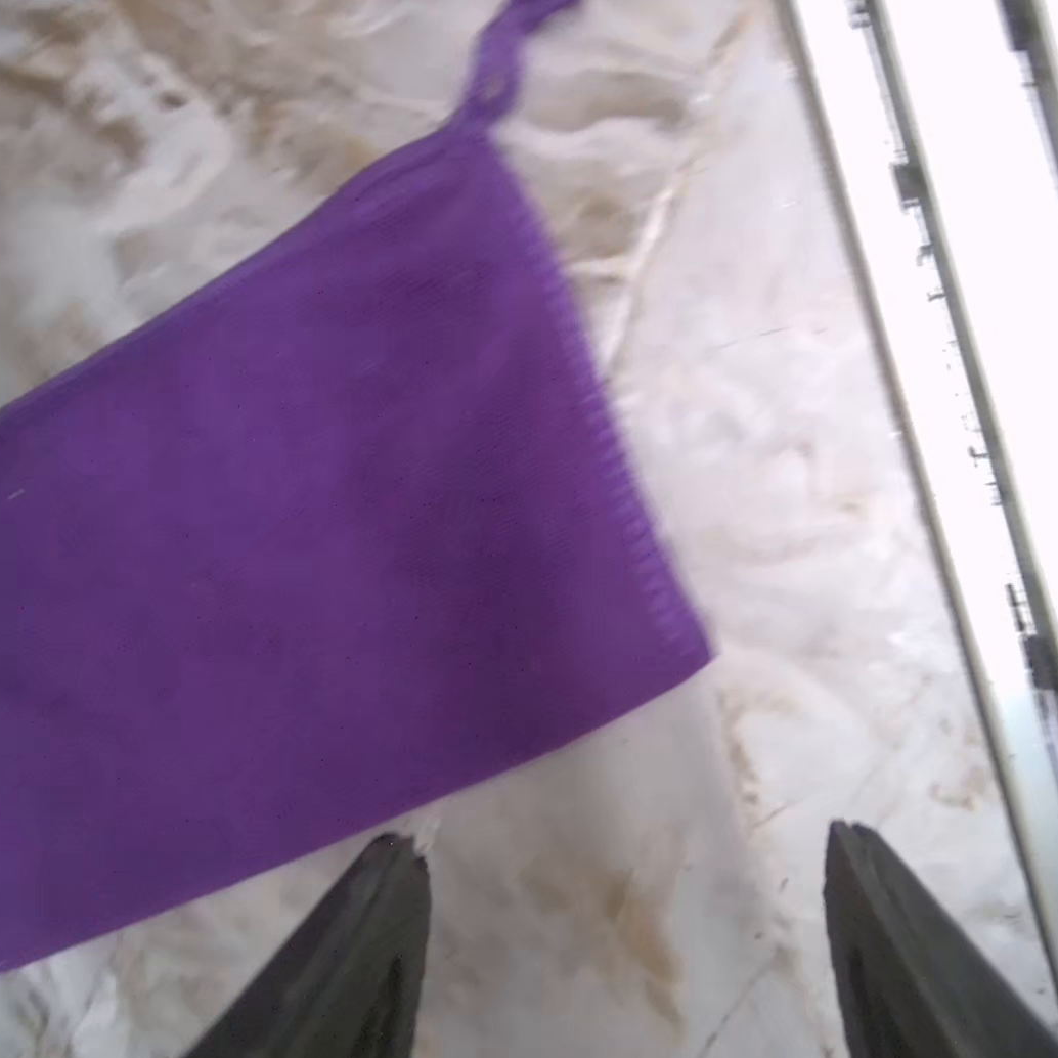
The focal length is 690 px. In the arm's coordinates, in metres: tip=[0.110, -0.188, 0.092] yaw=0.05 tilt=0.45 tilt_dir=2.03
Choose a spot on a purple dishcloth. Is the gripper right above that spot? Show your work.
Purple dishcloth: pixel (295, 580)
Going straight down, the gripper lands at: (691, 658)
Offset right in the picture: about -0.111 m
Offset up in the picture: about 0.015 m
Picture right, in the arm's axes = (cos(yaw), sin(yaw)) = (cos(0.05), sin(0.05)) = (0.999, 0.050)
Picture up, in the arm's axes = (-sin(yaw), cos(yaw)) = (-0.050, 0.999)
Move = offset right * picture right + offset up * picture up = -0.111 * (0.999, 0.050) + 0.015 * (-0.050, 0.999) = (-0.112, 0.009) m
Goal = tip + move = (0.110, -0.188) + (-0.112, 0.009) = (-0.002, -0.179) m
Distance to move = sqrt((-0.112)^2 + 0.009^2) = 0.112 m
Lined up (within 0.02 m)? 0.112 >= 0.02, so no
